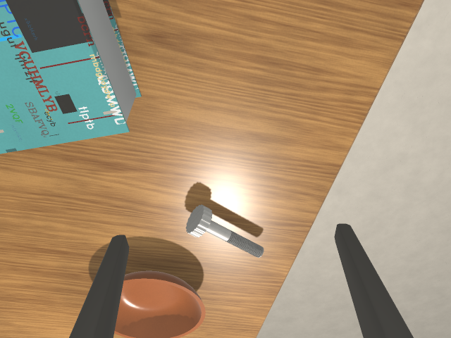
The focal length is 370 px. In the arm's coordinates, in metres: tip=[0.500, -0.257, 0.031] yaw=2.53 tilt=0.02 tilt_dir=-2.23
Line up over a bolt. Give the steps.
Bolt: at (204, 224)
Going straight down, the gripper lands at: (225, 129)
Gap right in the picture ≈ -0.015 m
Gap up in the picture ≈ -0.055 m
Picture right, in the arm's axes = (cos(yaw), sin(yaw)) = (cos(2.53), sin(2.53)) = (-0.819, 0.574)
Picture up, in the arm's axes = (-sin(yaw), cos(yaw)) = (-0.574, -0.819)
Move = gap right × picture right + gap up × picture up = -0.015 × (-0.819, 0.574) + (-0.055) × (-0.574, -0.819) = (0.044, 0.036) m
New position = tip + move = (0.500, -0.257) + (0.044, 0.036) = (0.544, -0.221) m
Length of the move = √(0.044² + 0.036²) = 0.057 m
Lined up before the move (within 0.02 m)? 0.057 ≥ 0.02, so no
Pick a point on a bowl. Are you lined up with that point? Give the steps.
Bowl: at (158, 306)
Going straight down, the gripper lands at: (225, 129)
Gap right in the picture ≈ -0.061 m
Gap up in the picture ≈ -0.157 m
Picture right, in the arm's axes = (cos(yaw), sin(yaw)) = (cos(2.53), sin(2.53)) = (-0.819, 0.574)
Picture up, in the arm's axes = (-sin(yaw), cos(yaw)) = (-0.574, -0.819)
Move = gap right × picture right + gap up × picture up = -0.061 × (-0.819, 0.574) + (-0.157) × (-0.574, -0.819) = (0.140, 0.094) m
New position = tip + move = (0.500, -0.257) + (0.140, 0.094) = (0.640, -0.163) m
Length of the move = √(0.140² + 0.094²) = 0.169 m
Lined up (within 0.02 m)? 0.169 ≥ 0.02, so no
